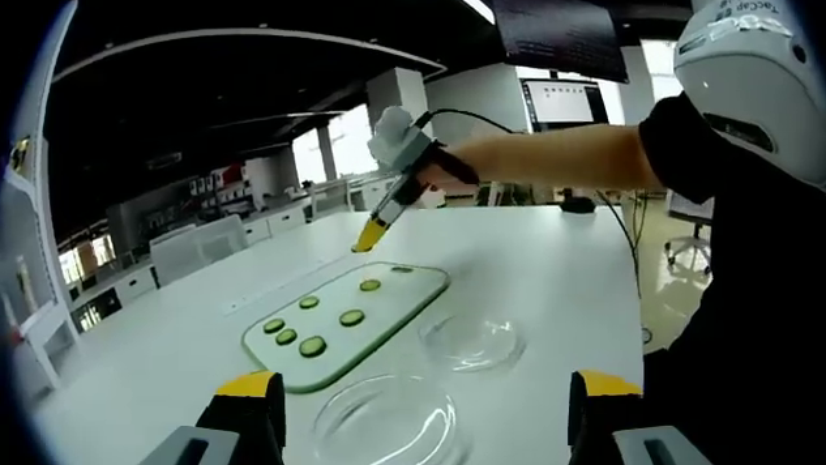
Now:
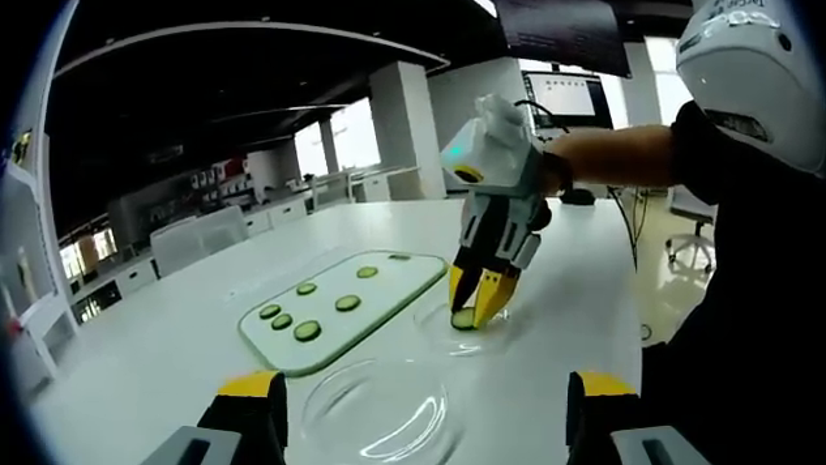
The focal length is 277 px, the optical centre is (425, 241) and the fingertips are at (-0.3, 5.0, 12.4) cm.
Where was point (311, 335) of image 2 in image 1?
[316, 350]
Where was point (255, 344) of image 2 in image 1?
[260, 359]
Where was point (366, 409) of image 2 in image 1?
[374, 426]
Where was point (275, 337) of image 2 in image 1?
[280, 353]
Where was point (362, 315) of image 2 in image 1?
[366, 330]
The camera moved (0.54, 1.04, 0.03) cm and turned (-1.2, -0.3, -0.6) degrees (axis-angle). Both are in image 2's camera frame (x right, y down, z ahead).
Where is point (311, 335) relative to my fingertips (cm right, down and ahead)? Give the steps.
Same point in image 1: (316, 350)
Lens distortion: too large to triangulate
Depth ≈ 27.2 cm
Right of the camera ≈ -12.5 cm
Down from the camera ≈ 10.2 cm
From the fingertips = (right, down, depth) − fingertips = (-12.5, 10.2, 27.2) − (-0.3, 5.0, 12.4) = (-12.2, 5.2, 14.8) cm
If I closed now, would that point be between the fingertips? no
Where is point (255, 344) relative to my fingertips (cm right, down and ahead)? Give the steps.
Same point in image 1: (260, 359)
Lens distortion: too large to triangulate
Depth ≈ 26.8 cm
Right of the camera ≈ -20.3 cm
Down from the camera ≈ 12.2 cm
From the fingertips = (right, down, depth) − fingertips = (-20.3, 12.2, 26.8) − (-0.3, 5.0, 12.4) = (-20.0, 7.2, 14.4) cm
If I closed now, would that point be between the fingertips? no
